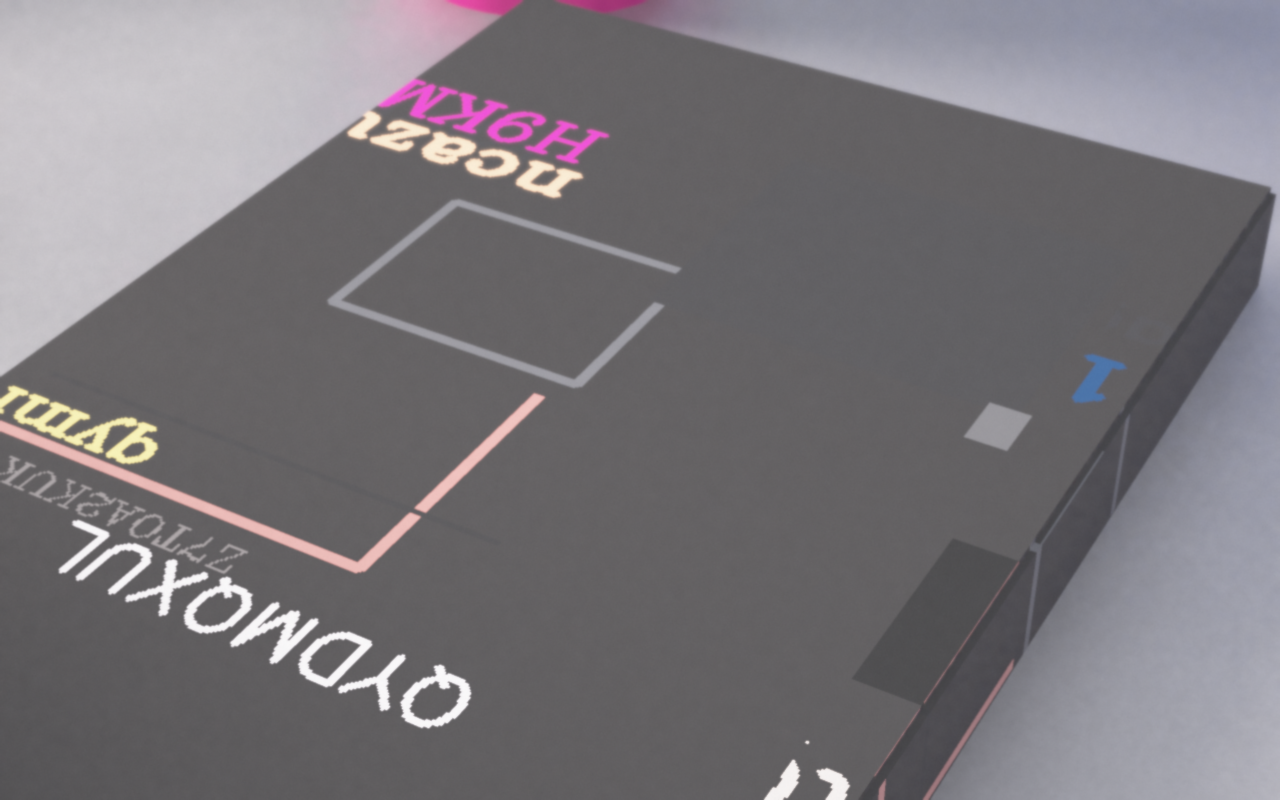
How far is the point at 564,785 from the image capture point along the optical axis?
0.251 m

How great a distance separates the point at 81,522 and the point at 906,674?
10.9 cm

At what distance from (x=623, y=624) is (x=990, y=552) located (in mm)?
49

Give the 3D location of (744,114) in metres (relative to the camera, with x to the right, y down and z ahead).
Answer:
(0.018, -0.049, 0.378)

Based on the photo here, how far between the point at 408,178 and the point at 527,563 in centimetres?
9.9

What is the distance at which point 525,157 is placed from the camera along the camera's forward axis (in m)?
0.366

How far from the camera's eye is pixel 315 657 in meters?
0.269

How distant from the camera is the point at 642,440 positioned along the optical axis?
0.996 feet

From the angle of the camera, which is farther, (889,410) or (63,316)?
(63,316)

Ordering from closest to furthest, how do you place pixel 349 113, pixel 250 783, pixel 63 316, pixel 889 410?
pixel 250 783 < pixel 889 410 < pixel 63 316 < pixel 349 113

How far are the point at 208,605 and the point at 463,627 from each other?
0.106ft

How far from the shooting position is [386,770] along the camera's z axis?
0.253 metres

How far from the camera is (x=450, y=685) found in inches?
10.42

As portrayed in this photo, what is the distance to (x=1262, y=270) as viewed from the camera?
1.223 ft

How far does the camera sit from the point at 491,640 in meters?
0.271

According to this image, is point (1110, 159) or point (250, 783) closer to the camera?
point (250, 783)

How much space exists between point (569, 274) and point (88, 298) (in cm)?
8.5

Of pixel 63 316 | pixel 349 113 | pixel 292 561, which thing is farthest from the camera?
pixel 349 113

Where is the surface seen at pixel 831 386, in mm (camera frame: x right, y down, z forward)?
(27, -2, 314)

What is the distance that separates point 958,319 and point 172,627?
12.4cm

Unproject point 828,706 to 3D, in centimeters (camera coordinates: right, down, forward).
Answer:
(2.2, 3.6, 26.2)

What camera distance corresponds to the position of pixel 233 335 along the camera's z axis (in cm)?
32.4
